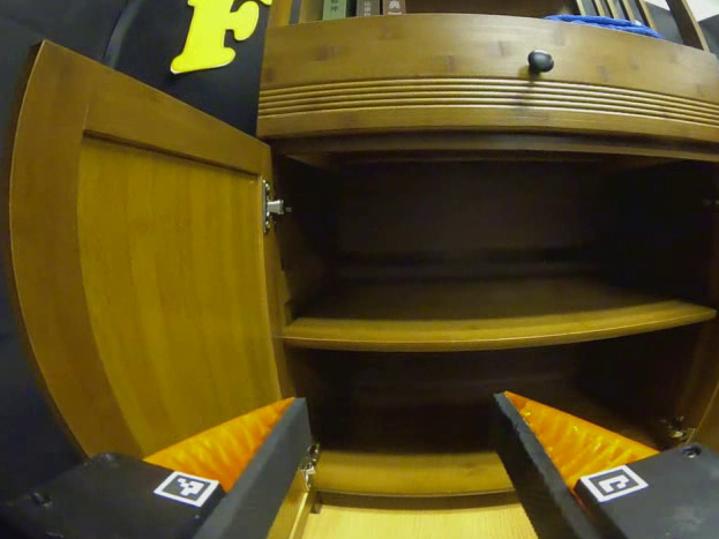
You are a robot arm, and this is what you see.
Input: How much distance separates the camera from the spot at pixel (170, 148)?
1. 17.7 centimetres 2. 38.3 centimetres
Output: 1.
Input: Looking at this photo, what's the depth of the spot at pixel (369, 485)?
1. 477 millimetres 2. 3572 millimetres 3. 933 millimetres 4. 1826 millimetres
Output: 1.
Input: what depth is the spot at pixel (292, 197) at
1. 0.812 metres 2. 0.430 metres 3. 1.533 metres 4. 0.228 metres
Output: 2.
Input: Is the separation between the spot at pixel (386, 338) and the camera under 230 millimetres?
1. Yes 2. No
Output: 2.
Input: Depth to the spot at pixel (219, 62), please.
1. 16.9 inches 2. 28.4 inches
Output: 2.
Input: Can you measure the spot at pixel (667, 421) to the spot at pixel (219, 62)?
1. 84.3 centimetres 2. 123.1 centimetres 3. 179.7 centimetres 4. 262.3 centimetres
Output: 2.
